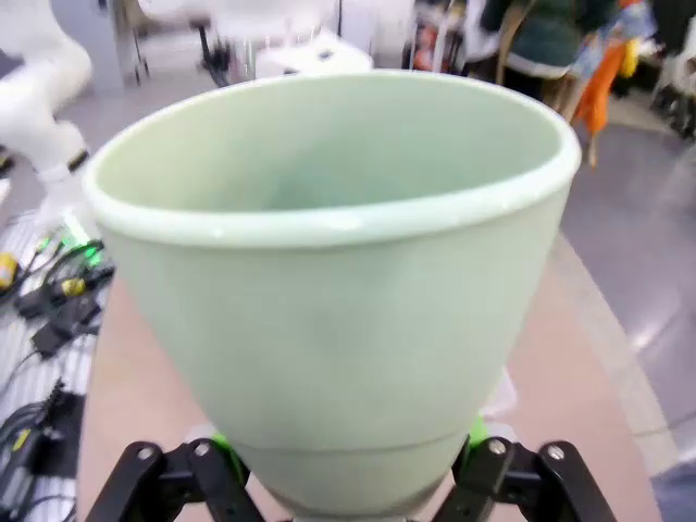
Where along the depth axis is the point at (633, 309), counting from the camera? A rough figure will do.

1.6 m

Which is the more faraway one, the point at (333, 56) or the point at (589, 176)?

the point at (589, 176)

The point at (665, 78) is how far from the point at (333, 56)? A rough figure will do.

5.5 m

What distance separates the point at (665, 78) from the camera? A rough figure will do.

3.3 m

Give the depth of the point at (660, 123) relative to the camera. A rough figure will do.

3.4 m

Can you tell if the point at (551, 352) is more than 0.28 m away from the camera? True or false?

true

The point at (633, 309) to the point at (551, 352), how far? A rough figure will do.

1.6 m

